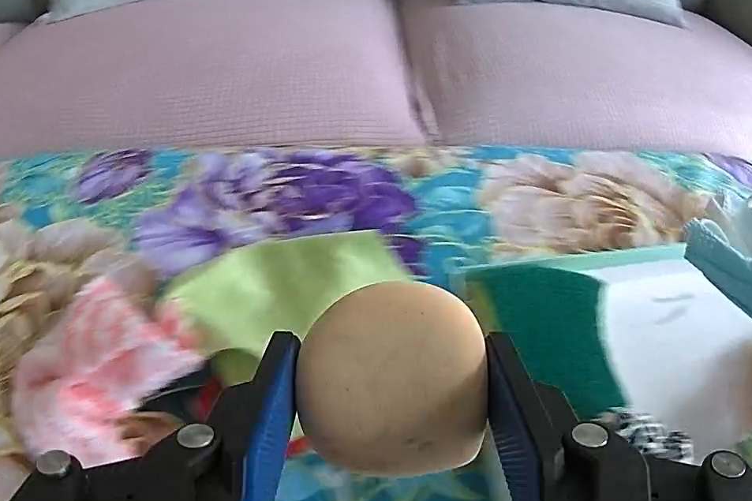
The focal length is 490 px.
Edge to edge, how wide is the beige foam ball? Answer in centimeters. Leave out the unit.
4.4
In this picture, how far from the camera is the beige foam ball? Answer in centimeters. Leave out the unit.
10.5
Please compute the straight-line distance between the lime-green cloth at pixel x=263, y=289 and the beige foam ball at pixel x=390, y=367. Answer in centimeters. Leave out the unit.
18.1
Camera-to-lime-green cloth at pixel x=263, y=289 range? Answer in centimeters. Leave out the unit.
27.1
